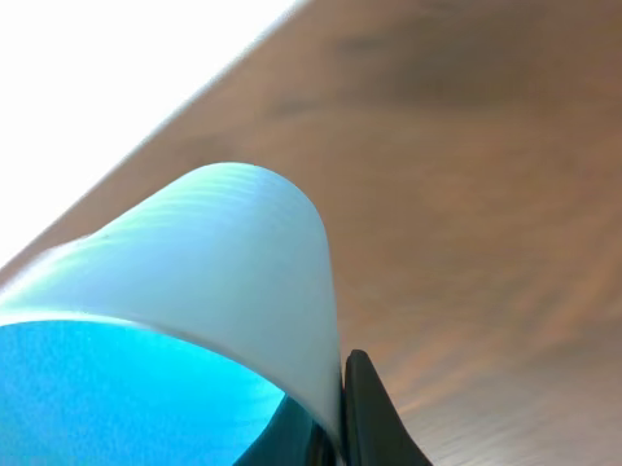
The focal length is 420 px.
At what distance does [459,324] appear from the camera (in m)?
0.287

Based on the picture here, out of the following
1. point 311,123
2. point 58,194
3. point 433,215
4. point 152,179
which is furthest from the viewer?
point 58,194

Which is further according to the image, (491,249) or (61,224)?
(61,224)

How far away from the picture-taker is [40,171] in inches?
18.43

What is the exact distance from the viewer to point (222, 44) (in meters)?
0.402

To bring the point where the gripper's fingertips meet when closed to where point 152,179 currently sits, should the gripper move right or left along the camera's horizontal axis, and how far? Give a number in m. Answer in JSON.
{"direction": "left", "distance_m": 0.168}

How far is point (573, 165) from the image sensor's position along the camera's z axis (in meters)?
0.264

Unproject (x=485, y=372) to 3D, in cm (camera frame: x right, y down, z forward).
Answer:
(11.8, 9.4, 27.7)

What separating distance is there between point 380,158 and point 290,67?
0.408 ft

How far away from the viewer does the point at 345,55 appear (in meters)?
0.351

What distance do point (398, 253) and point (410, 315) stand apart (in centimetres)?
4.6

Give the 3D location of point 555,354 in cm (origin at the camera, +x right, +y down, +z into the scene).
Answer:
(15.6, 7.7, 25.8)

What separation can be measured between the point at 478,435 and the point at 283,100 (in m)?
0.306

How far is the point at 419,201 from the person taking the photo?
30.9 cm

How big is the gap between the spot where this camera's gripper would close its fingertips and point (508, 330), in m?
0.220

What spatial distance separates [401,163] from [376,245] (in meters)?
0.065

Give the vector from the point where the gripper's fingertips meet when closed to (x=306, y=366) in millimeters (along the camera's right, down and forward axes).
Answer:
(-6, -10, -18)

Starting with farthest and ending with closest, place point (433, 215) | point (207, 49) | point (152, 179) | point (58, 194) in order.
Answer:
point (58, 194) > point (152, 179) > point (207, 49) > point (433, 215)

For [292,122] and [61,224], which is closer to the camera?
[292,122]

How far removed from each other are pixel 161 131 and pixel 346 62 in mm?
211

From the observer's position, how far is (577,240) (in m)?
0.259

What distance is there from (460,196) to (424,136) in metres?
0.054

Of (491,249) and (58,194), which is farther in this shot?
(58,194)

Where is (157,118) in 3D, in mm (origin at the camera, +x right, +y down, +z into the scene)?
(-160, -120, 446)

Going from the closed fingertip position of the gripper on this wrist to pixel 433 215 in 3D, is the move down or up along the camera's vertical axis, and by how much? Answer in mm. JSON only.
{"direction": "up", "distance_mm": 47}

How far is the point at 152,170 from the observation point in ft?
1.453

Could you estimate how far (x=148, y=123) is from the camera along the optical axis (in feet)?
1.479
